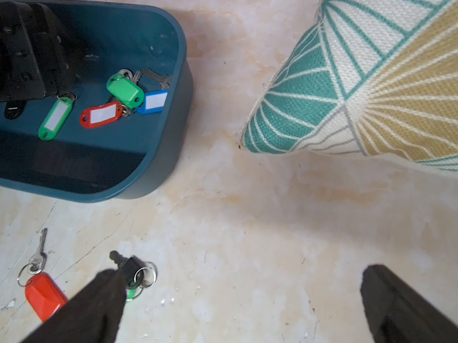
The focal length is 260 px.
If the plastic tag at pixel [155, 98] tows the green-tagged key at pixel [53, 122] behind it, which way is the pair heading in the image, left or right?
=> Right
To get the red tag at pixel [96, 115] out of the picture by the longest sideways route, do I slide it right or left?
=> Right
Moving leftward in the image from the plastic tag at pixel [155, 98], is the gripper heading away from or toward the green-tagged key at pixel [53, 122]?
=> Toward
